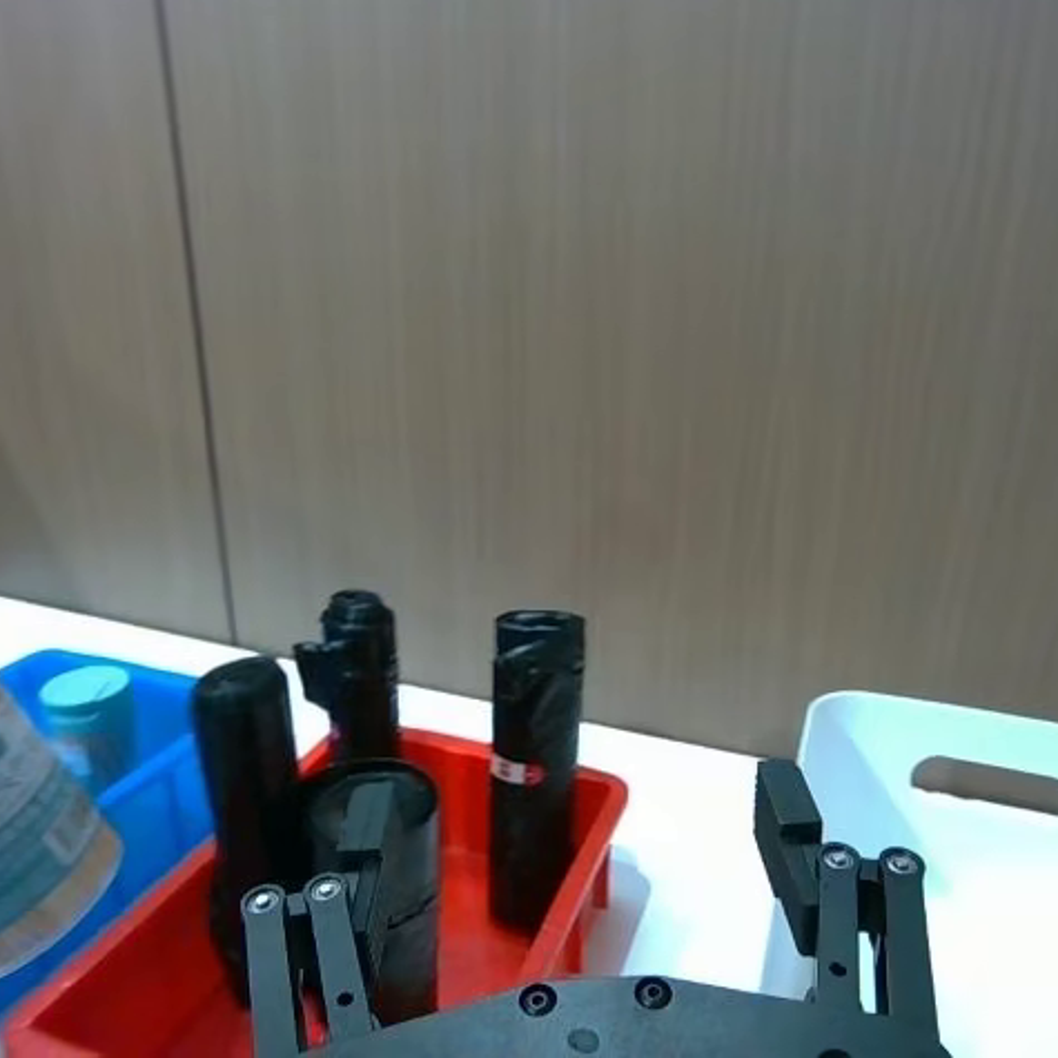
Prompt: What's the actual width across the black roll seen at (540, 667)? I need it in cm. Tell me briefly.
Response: That'd be about 4.0 centimeters.

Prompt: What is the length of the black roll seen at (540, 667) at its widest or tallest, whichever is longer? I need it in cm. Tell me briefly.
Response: It's 16.3 centimeters long.

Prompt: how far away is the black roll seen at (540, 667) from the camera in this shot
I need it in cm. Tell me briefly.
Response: Roughly 41.8 centimeters.

